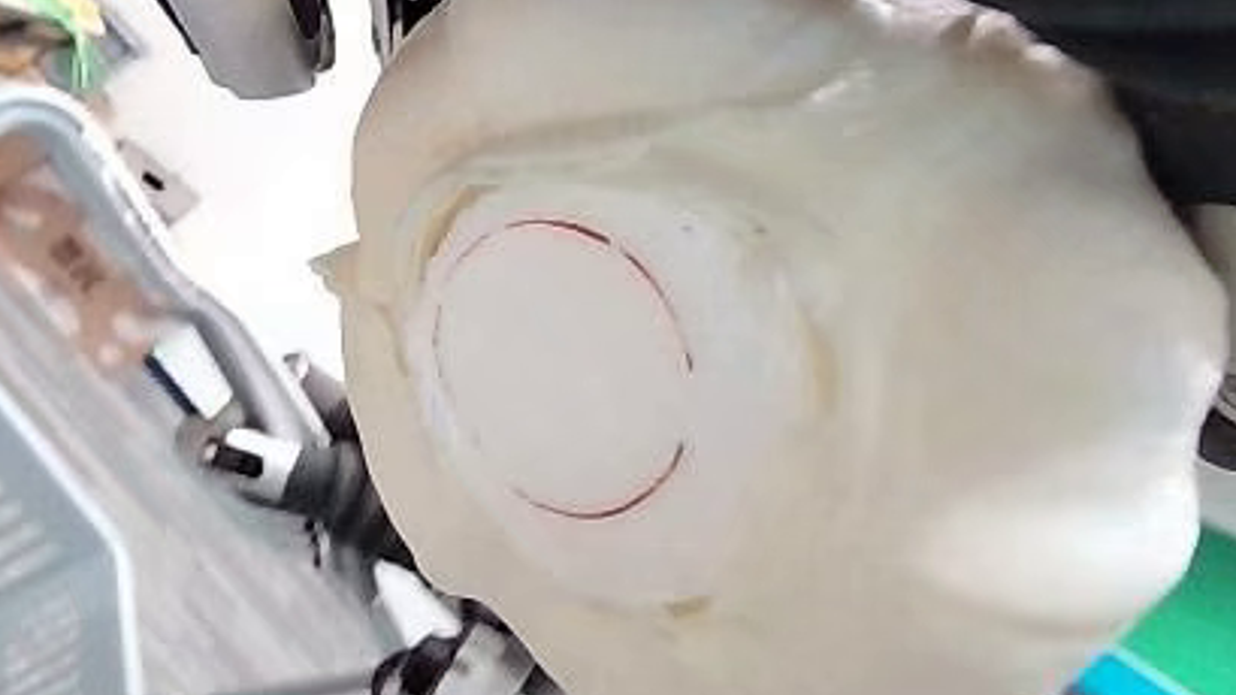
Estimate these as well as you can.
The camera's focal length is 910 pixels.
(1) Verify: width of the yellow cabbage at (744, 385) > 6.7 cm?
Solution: yes
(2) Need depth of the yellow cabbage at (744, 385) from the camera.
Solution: The camera sees the yellow cabbage at (744, 385) at a depth of 8.3 cm.
